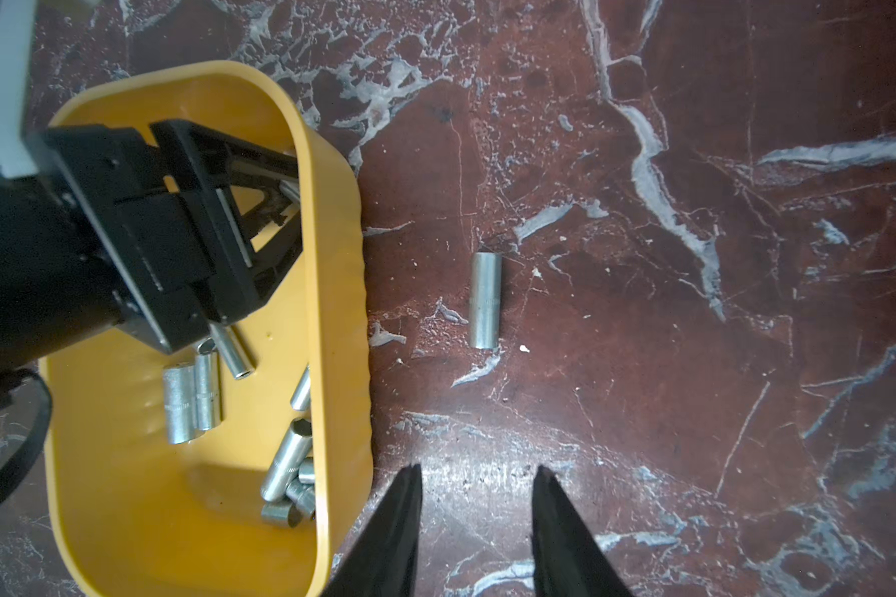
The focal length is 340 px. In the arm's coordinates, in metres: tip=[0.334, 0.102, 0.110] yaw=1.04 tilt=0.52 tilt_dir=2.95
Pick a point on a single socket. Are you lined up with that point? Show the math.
Single socket: pixel (485, 301)
Where the gripper would land: (508, 392)
Error right in the image ≈ -0.011 m
Error up in the image ≈ 0.048 m
Image right, in the arm's axes = (cos(yaw), sin(yaw)) = (cos(1.04), sin(1.04)) = (0.506, 0.862)
Image up, in the arm's axes = (-sin(yaw), cos(yaw)) = (-0.862, 0.506)
Move = error right · image right + error up · image up = -0.011 · (0.506, 0.862) + 0.048 · (-0.862, 0.506) = (-0.047, 0.015) m
Goal = tip + move = (0.334, 0.102) + (-0.047, 0.015) = (0.287, 0.117) m
Length of the move = √((-0.047)² + 0.015²) = 0.049 m
Lined up (within 0.02 m)? 0.049 ≥ 0.02, so no
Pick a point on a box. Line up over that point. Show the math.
Box: pixel (337, 309)
Where the gripper would land: (508, 392)
Error right in the image ≈ -0.076 m
Error up in the image ≈ 0.045 m
Image right, in the arm's axes = (cos(yaw), sin(yaw)) = (cos(1.04), sin(1.04)) = (0.506, 0.862)
Image up, in the arm's axes = (-sin(yaw), cos(yaw)) = (-0.862, 0.506)
Move = error right · image right + error up · image up = -0.076 · (0.506, 0.862) + 0.045 · (-0.862, 0.506) = (-0.077, -0.043) m
Goal = tip + move = (0.334, 0.102) + (-0.077, -0.043) = (0.257, 0.059) m
Length of the move = √((-0.077)² + (-0.043)²) = 0.088 m
Lined up already (within 0.02 m)? 0.088 ≥ 0.02, so no
